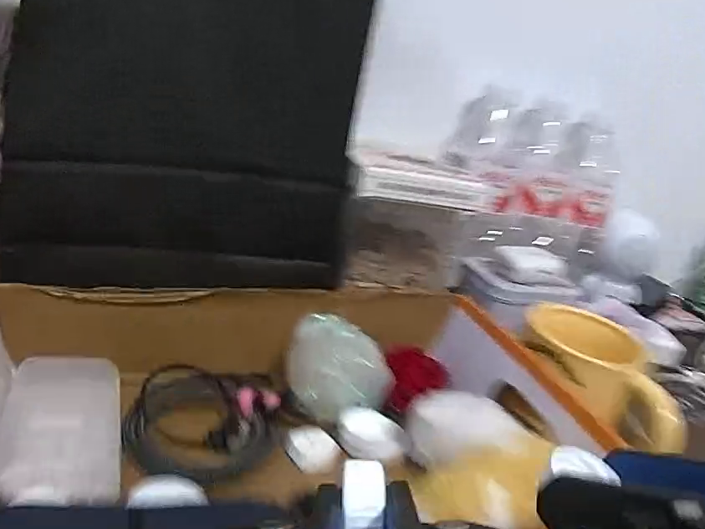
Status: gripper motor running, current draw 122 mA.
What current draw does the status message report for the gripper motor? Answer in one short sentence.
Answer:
The gripper motor is drawing 122 mA.
Is the pale green ball at x=337, y=368 small enough across to fit a 3 centimeters opening? Answer yes or no.
Answer:
no
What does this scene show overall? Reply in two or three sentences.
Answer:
An open cardboard box holds a jumble of items, including a coiled dark cable, a clear plastic container and some wrapped bundles. Behind and beside it are a large black panel-like object, several clear plastic bottles and a mug. The picture is somewhat blurry, and the wall in the background is white.
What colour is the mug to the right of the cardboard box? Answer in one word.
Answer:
Yellow
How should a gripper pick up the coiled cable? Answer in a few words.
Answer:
Grip the coil gently, avoiding snags.
